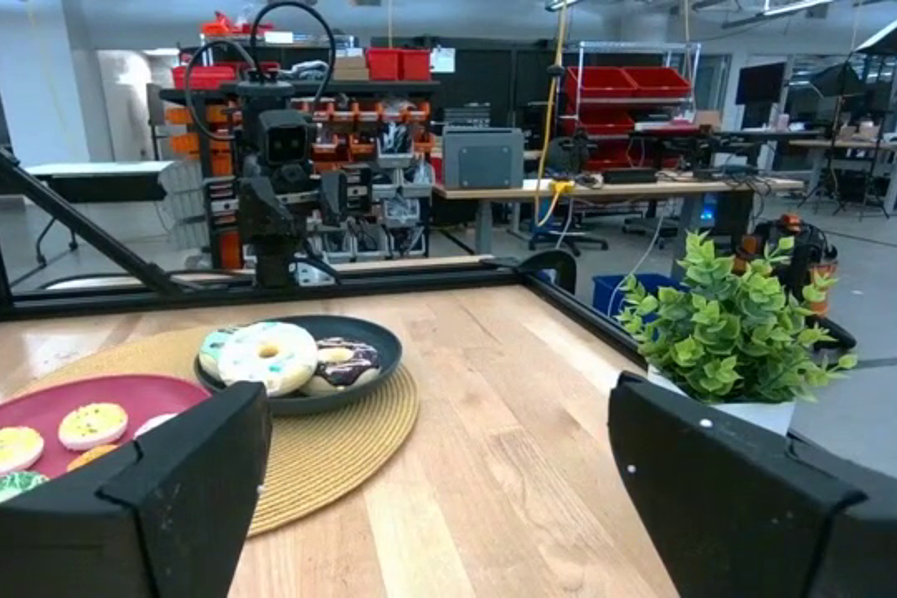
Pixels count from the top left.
> Please say distance from gripper finger tip until the dark plate @ (298, 401).
34.2 cm
> Please say distance from gripper finger tip until the white donut @ (269, 354).
37.7 cm
> Please say distance from gripper finger tip until the chocolate donut @ (349, 364).
37.1 cm
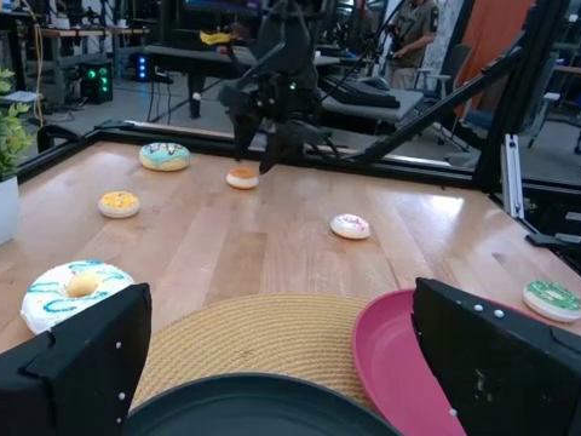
> Please say distance from gripper finger tip until the pink plate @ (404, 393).
22.3 cm
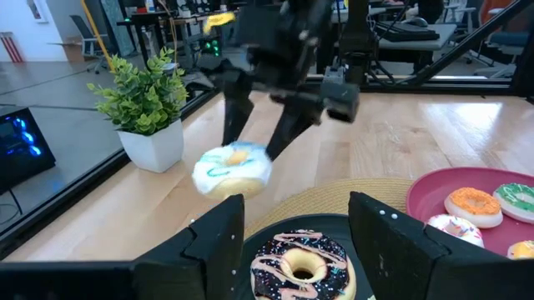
> Please say distance from gripper finger tip until the pink-white donut @ (451, 224).
22.9 cm
